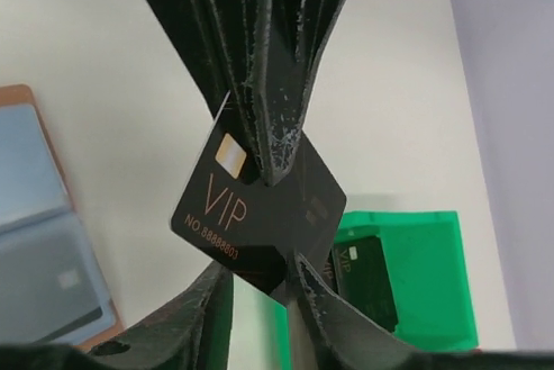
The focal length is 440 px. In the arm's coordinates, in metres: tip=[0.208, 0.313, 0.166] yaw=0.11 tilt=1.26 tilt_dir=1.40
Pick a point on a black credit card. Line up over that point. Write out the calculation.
Black credit card: at (246, 224)
Going straight down, the gripper lands at: (259, 264)
Gap right in the image ≈ -0.019 m
Gap up in the image ≈ 0.008 m
Image right, in the arm's axes = (cos(yaw), sin(yaw)) = (cos(0.11), sin(0.11)) = (0.994, 0.110)
Image up, in the arm's axes = (-sin(yaw), cos(yaw)) = (-0.110, 0.994)
Move = gap right × image right + gap up × image up = -0.019 × (0.994, 0.110) + 0.008 × (-0.110, 0.994) = (-0.020, 0.006) m
Goal = tip + move = (0.208, 0.313) + (-0.020, 0.006) = (0.188, 0.319) m
Distance to move = √((-0.020)² + 0.006²) = 0.021 m
Already lined up (within 0.02 m)? 0.021 ≥ 0.02, so no
